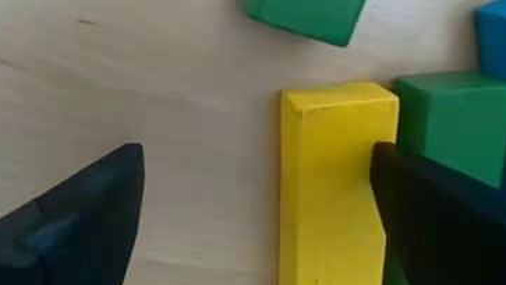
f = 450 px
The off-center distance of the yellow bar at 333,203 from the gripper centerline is 2.0 cm to the right.
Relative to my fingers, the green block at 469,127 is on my right.
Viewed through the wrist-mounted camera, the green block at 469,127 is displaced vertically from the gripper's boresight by 0.9 cm up.
